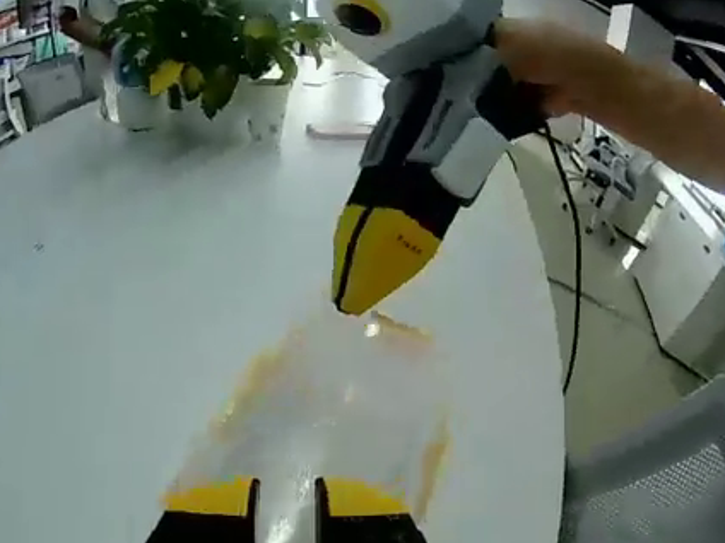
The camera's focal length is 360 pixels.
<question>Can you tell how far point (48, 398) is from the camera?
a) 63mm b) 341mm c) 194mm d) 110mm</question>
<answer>c) 194mm</answer>
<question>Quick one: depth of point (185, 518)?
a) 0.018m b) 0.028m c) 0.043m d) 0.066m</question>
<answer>d) 0.066m</answer>
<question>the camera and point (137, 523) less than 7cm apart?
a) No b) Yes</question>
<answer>a) No</answer>
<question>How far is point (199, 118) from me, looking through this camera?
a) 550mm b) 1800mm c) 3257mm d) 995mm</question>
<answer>a) 550mm</answer>
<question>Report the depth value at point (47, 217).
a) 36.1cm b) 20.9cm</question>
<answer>a) 36.1cm</answer>
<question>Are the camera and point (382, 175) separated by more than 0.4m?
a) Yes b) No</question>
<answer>b) No</answer>
